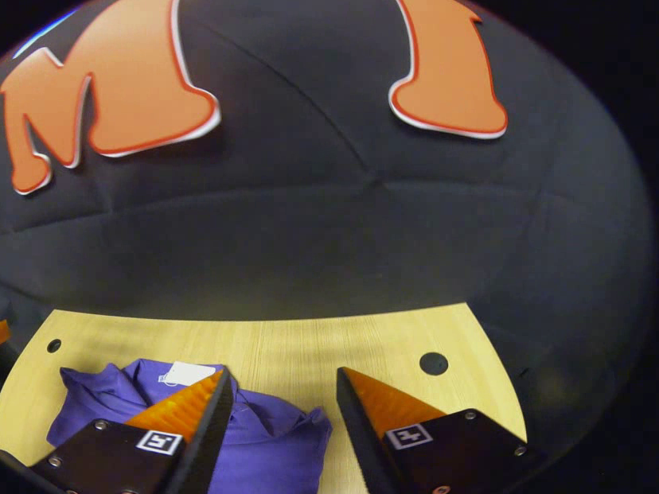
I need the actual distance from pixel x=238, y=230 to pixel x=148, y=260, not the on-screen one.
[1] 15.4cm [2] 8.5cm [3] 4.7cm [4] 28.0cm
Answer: 1
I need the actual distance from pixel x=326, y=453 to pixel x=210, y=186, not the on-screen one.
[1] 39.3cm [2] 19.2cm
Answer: 1
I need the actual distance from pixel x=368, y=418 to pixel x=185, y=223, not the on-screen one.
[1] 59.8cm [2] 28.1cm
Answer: 2
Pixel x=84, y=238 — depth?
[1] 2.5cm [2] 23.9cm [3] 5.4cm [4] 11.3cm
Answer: 2
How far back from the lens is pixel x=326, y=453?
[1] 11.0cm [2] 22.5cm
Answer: 2
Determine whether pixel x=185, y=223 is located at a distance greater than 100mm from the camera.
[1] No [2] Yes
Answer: 2
